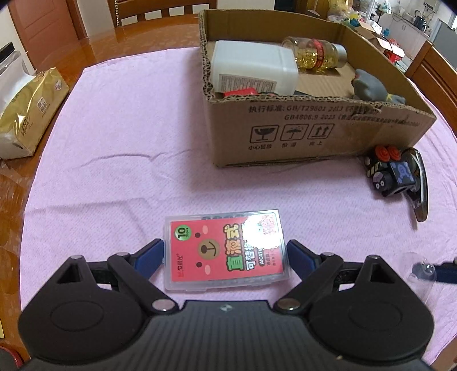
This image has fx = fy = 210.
**To pick up the red packet, how wide is it across?
Options: 0.050 metres | 0.017 metres | 0.010 metres | 0.029 metres**
0.050 metres

